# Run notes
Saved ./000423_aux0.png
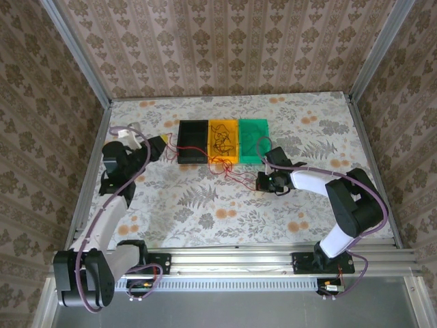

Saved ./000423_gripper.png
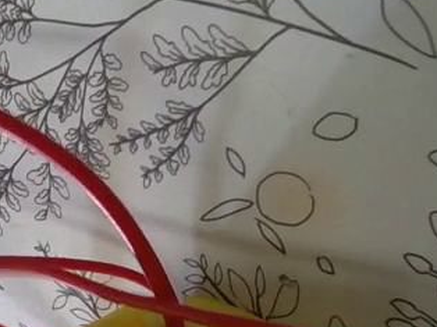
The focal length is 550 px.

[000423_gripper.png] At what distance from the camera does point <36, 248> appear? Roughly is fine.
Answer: 11 centimeters
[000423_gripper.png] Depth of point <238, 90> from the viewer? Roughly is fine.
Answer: 8 centimeters
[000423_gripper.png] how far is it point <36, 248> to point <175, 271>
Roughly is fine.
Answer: 3 centimeters
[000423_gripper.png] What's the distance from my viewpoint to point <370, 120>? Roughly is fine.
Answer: 8 centimeters
